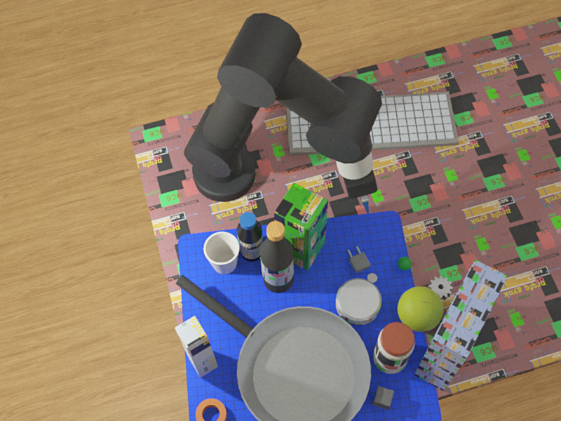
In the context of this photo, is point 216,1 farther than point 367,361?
Yes

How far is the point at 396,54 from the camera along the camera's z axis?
2.49m

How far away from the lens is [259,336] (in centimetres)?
143.4

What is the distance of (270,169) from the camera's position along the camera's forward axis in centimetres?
162.1

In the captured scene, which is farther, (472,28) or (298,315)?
(472,28)

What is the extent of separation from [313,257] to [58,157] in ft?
3.77

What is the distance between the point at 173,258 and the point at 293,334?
285 mm

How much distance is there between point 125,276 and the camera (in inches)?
85.43

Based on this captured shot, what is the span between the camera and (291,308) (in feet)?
4.71

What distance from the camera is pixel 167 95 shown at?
8.001ft

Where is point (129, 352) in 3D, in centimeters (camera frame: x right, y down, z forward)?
(-40.5, 38.1, 207.4)

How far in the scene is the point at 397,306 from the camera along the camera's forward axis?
4.727 ft

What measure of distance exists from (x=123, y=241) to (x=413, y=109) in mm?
972

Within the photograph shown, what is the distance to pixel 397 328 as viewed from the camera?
1333 mm

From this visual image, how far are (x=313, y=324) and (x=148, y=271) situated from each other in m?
0.84

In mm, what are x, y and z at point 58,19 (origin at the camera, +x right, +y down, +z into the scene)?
(-741, -638, 2582)

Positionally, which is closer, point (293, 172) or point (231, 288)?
point (231, 288)
